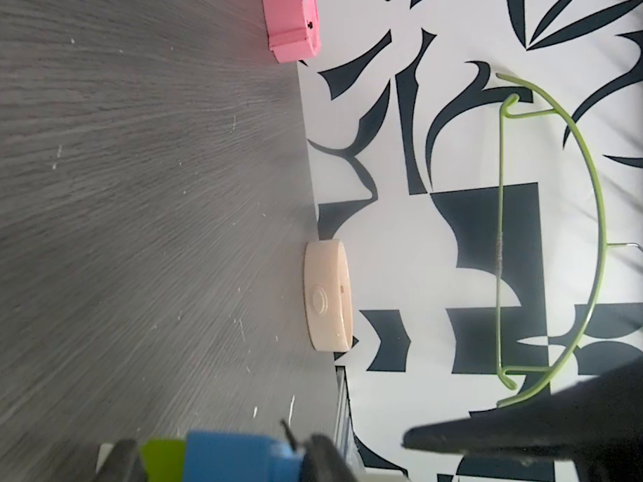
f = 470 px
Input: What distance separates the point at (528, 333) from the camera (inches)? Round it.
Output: It's 30 inches away.
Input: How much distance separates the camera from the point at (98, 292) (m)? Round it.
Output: Roughly 0.16 meters from the viewpoint.
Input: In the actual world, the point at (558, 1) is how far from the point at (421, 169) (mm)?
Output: Just about 250 millimeters.
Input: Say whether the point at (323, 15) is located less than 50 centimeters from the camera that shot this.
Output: no
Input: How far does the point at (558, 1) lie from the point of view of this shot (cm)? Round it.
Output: It's roughly 65 centimeters from the lens.
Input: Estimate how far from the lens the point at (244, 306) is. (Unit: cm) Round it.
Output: It's roughly 33 centimeters from the lens.
